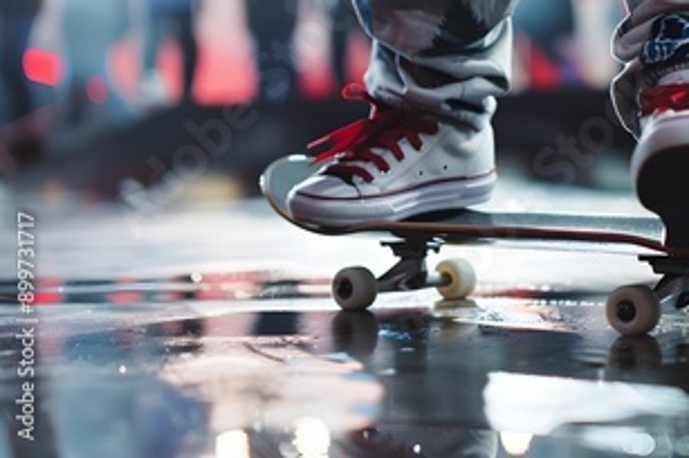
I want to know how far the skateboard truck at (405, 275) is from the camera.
Around 242 centimetres
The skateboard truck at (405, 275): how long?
Around 19 centimetres
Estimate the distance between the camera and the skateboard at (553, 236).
Around 226 centimetres
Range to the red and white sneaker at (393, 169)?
Around 232 centimetres
